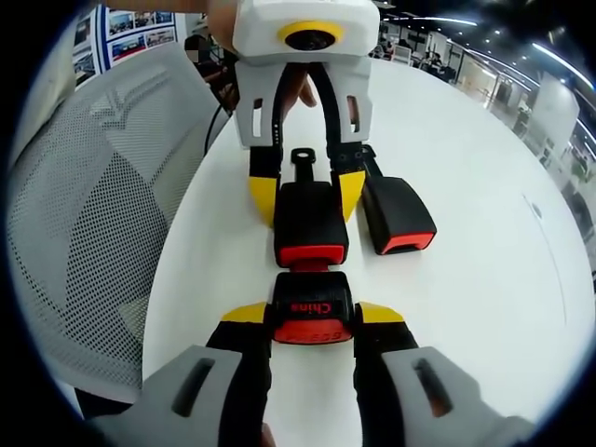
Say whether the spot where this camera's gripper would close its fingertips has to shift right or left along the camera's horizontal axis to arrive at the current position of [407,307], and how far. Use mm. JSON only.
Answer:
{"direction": "right", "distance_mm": 75}

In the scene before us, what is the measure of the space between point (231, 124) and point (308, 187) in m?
0.236

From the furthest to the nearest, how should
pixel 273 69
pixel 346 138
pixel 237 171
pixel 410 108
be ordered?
1. pixel 410 108
2. pixel 237 171
3. pixel 346 138
4. pixel 273 69

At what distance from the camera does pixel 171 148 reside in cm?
20.7

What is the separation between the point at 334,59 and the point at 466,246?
0.209 metres

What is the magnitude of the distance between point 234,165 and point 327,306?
0.195 m

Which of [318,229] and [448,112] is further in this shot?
[448,112]

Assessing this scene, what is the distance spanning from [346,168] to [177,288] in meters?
0.166

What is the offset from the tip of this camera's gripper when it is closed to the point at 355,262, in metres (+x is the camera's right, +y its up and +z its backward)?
(0.037, 0.031, -0.025)

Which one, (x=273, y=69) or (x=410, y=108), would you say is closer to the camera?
(x=273, y=69)

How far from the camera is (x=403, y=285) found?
0.449 ft

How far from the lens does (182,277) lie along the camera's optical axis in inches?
5.51

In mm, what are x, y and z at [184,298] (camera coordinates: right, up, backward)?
(-94, -60, -129)

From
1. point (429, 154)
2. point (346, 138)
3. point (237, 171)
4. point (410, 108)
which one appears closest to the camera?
point (346, 138)

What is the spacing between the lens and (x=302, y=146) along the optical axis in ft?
0.808

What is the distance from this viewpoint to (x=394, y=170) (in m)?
0.221

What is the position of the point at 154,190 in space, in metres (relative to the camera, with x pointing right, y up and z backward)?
(-0.174, 0.038, -0.181)

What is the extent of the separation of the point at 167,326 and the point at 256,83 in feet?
0.617

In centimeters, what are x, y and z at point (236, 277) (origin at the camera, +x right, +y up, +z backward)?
(-5.2, -4.2, -14.2)

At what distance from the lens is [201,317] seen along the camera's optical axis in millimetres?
121

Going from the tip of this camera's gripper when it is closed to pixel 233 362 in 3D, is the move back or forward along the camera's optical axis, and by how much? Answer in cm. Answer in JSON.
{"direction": "back", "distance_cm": 7.2}

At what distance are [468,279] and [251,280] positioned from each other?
0.197m

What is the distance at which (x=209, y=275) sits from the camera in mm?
142

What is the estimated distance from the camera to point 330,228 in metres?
0.131

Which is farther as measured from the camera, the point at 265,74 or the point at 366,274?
the point at 366,274

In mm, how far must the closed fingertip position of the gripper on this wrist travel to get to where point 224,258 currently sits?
80

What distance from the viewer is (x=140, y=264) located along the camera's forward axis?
14.8 centimetres
